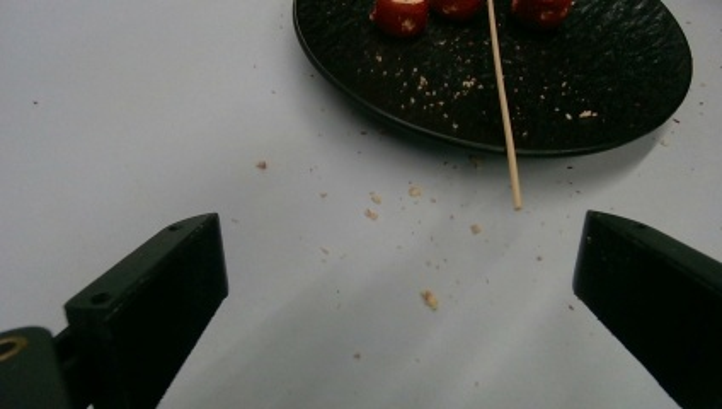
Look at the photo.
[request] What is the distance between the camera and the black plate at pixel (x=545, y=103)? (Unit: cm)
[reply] 17.8 centimeters
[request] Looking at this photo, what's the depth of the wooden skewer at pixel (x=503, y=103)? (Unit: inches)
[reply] 6.4 inches
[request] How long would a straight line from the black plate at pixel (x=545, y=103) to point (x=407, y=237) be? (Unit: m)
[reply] 0.099 meters
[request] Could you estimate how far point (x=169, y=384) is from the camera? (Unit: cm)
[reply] 6.9 centimeters
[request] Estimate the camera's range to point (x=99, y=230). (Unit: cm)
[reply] 14.5 centimeters
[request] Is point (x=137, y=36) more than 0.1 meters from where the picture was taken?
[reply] yes
